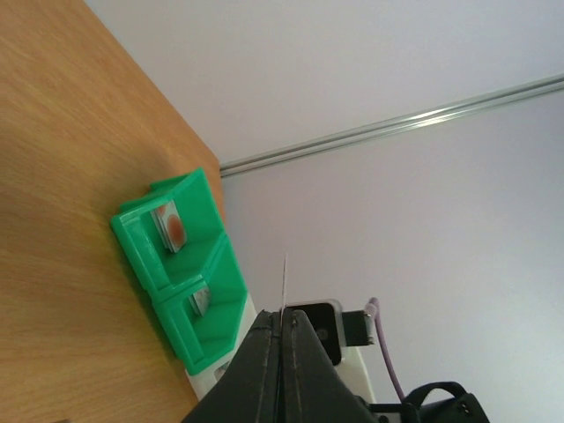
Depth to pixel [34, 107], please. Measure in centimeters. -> 34.3
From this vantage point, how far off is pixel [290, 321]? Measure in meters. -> 0.085
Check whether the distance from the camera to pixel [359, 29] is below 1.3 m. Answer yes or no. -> Yes.
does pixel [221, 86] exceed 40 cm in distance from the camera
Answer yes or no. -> Yes.
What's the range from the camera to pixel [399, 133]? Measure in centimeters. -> 85.3
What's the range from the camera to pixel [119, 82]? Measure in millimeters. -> 508
